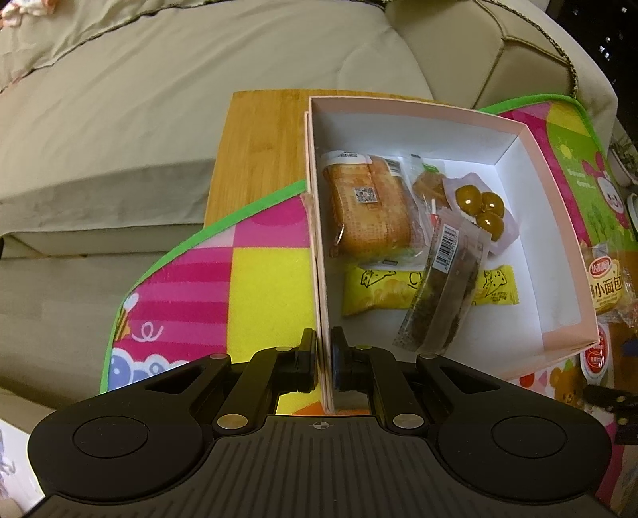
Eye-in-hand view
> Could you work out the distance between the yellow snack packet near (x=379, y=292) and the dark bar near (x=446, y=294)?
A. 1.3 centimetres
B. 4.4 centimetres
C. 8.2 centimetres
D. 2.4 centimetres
B
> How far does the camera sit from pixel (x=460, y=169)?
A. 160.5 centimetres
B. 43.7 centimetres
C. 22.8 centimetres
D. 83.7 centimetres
C
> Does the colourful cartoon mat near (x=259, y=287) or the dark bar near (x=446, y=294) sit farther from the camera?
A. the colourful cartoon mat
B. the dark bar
A
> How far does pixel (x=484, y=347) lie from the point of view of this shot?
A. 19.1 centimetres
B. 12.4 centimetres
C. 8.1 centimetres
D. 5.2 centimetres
A
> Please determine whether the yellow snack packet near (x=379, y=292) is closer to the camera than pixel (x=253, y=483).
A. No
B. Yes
A
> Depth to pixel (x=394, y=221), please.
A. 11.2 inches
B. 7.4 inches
B
